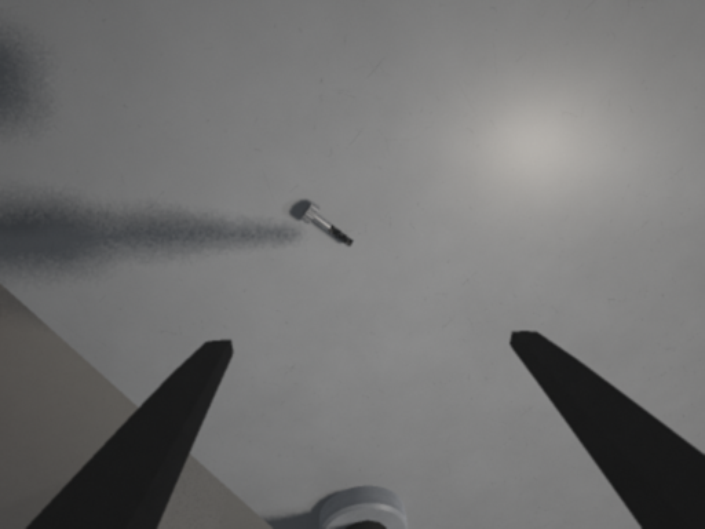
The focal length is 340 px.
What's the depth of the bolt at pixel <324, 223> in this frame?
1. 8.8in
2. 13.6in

1

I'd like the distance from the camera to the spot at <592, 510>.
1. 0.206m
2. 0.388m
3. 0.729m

2

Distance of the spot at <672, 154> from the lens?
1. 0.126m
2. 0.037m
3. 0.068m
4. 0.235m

4

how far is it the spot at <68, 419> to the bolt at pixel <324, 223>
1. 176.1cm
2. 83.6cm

1

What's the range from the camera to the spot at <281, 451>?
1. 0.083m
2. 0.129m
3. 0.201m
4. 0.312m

4

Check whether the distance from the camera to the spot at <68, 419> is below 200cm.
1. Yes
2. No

1

